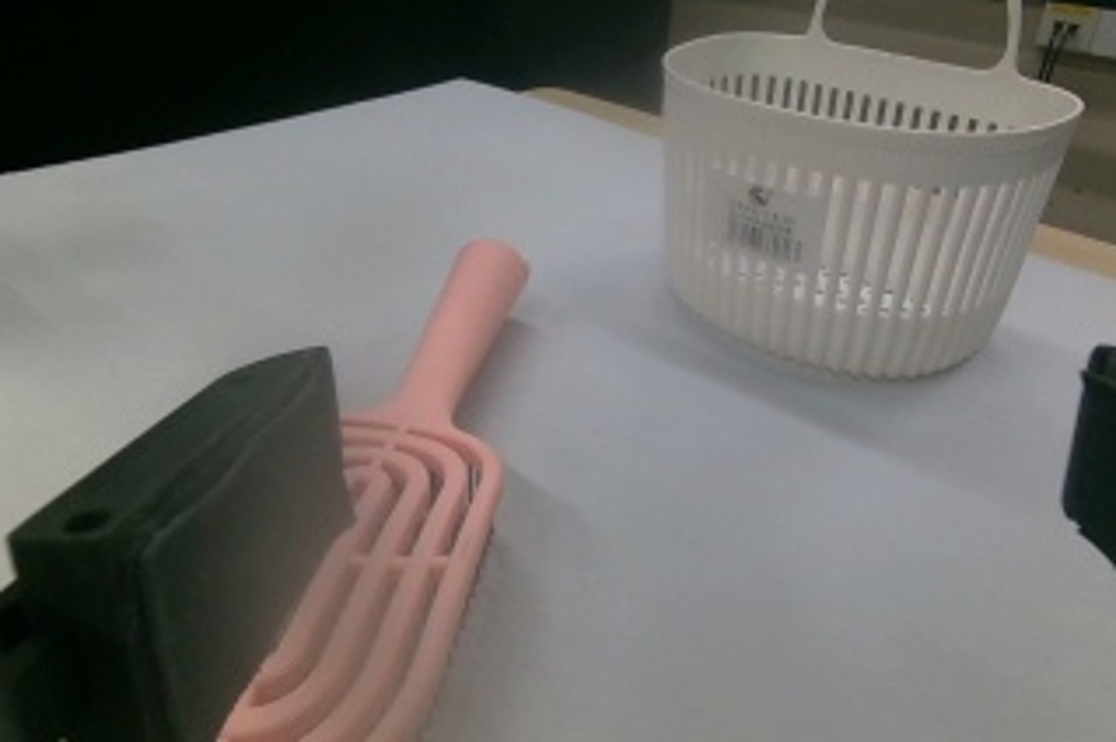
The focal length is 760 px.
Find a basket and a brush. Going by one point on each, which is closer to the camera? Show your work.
Basket: pixel (865, 218), depth ≈ 25.5 cm
Brush: pixel (407, 481), depth ≈ 19.7 cm
Compare the depths: 19.7 < 25.5
Closer to the camera: brush
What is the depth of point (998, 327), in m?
0.332
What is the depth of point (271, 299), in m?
0.334
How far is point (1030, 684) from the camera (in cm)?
18.6
